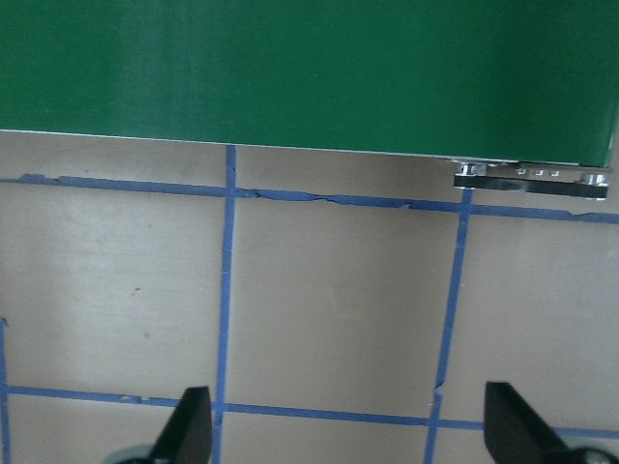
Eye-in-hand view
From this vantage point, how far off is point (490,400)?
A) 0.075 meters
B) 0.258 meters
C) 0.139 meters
C

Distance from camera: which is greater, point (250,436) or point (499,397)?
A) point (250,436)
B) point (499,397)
A

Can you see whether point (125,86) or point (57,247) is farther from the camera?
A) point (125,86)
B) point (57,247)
B

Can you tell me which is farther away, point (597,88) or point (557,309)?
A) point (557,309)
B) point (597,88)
A

